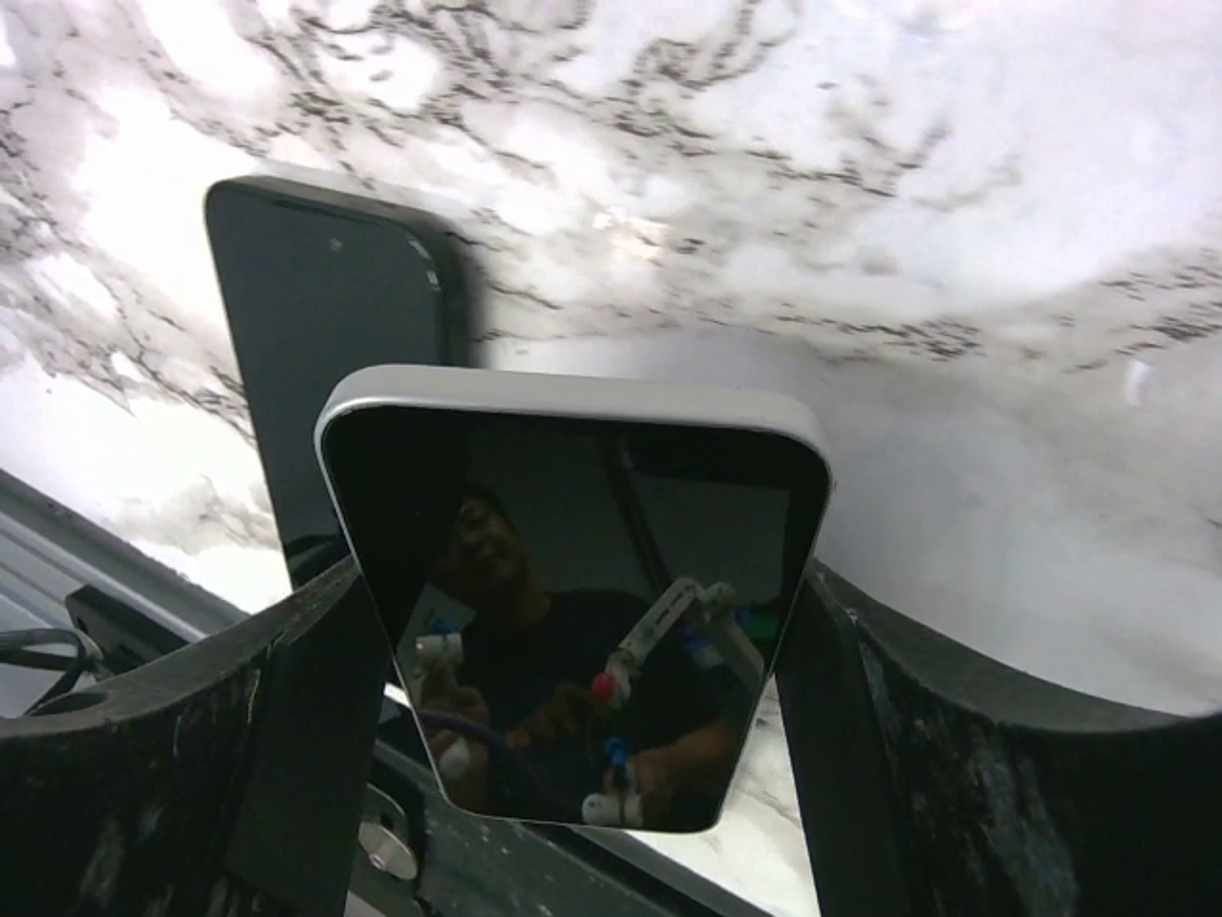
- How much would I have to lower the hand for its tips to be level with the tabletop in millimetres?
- 20 millimetres
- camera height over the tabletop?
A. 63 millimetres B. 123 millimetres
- B. 123 millimetres
